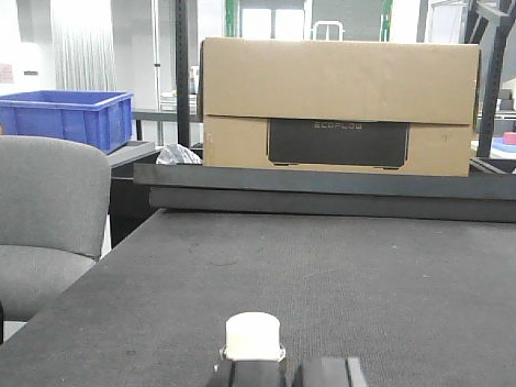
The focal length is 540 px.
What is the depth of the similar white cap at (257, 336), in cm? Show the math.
True span ≈ 3.9 cm
Opposite edges: (225, 335), (279, 337)
Span in pixels = √((279 − 225)² + (337 − 335)²) = 54 px
Depth = focal length × true span / span in pixels = 540 × 3.9 / 54 = 39.0 cm
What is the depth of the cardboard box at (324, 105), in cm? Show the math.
True span ≈ 48.0 cm
Opposite edges: (204, 101), (474, 111)
Span in pixels = √((474 − 204)² + (111 − 101)²) = 270 px
Depth = focal length × true span / span in pixels = 540 × 48.0 / 270 = 96.0 cm
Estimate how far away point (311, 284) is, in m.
0.61
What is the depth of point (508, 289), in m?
0.61
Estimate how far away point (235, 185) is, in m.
0.89
